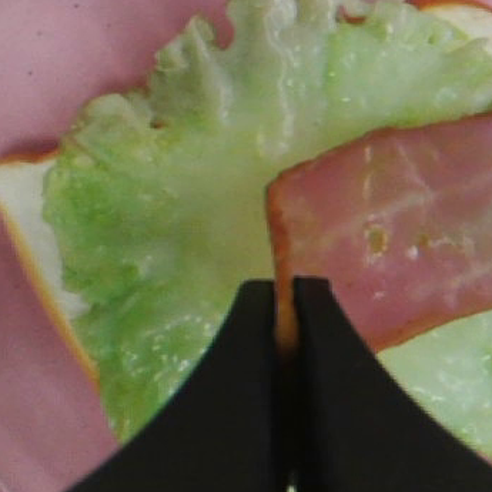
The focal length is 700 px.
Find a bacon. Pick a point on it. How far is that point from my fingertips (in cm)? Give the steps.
Where the fingertips would meet: pixel (279, 330), depth ≈ 12.1 cm
Bacon: pixel (435, 223), depth ≈ 14.6 cm
Ahead = object depth − fingertip depth = 14.6 − 12.1 = 2.5 cm
Right of the fingertips ≈ 3.2 cm
Down from the fingertips ≈ -1.6 cm
Total distance = √(ahead² + right² + down²) = √(2.5² + 3.2² + (-1.6)²) = 4.4 cm
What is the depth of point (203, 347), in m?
0.143
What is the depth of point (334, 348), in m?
0.092
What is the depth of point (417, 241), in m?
0.144
